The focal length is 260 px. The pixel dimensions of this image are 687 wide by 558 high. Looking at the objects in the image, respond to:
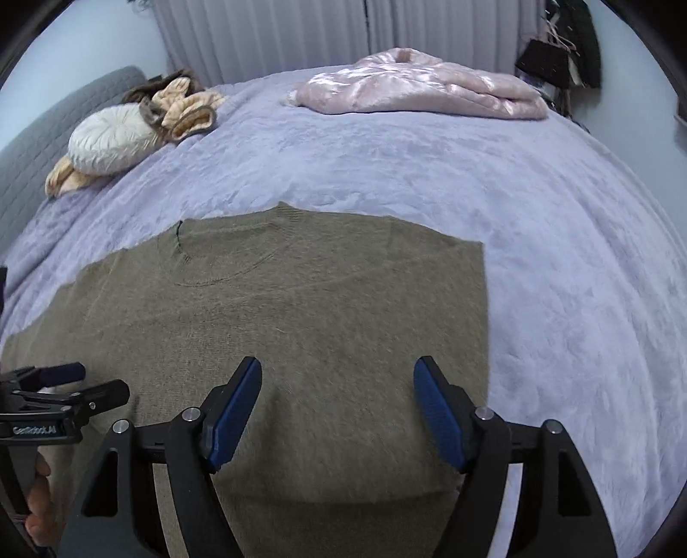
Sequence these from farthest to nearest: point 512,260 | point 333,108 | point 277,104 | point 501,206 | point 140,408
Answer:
point 277,104, point 333,108, point 501,206, point 512,260, point 140,408

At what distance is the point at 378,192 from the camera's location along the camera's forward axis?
0.24 metres

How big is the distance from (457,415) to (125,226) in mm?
449

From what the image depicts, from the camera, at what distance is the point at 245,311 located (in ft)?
0.59

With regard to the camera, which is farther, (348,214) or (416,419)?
(348,214)

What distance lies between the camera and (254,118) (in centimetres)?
46.5

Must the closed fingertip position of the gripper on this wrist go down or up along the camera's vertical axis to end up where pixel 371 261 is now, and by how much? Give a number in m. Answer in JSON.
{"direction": "up", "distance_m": 0.059}

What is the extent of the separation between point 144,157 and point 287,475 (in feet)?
2.63

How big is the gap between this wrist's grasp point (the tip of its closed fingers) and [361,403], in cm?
2.7

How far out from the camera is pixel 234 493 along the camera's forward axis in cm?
10.8

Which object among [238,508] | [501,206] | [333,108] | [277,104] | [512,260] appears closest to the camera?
[238,508]

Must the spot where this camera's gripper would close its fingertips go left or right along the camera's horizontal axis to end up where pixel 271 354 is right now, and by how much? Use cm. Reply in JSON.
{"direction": "left", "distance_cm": 4.2}

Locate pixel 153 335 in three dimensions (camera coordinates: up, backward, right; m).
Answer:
(-0.036, -0.180, -0.153)

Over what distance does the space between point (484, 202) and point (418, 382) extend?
0.650 ft

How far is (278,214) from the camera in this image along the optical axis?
0.778 ft

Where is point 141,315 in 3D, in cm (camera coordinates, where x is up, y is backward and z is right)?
(-2.2, -19.6, -18.3)

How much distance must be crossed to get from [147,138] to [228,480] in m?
0.80

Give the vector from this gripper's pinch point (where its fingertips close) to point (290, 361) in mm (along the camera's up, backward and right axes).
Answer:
(-5, -25, -29)

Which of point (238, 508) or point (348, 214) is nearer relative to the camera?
point (238, 508)

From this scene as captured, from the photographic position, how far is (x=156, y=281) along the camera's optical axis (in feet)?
0.72

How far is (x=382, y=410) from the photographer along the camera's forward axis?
0.13m

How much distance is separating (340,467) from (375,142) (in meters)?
0.35

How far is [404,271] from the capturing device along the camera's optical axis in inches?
6.94

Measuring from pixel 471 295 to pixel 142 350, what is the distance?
0.838ft

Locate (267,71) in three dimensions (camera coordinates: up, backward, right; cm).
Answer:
(140.1, -119.0, -44.2)

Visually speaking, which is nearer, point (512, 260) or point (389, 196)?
point (512, 260)

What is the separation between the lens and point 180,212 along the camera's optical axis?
292mm
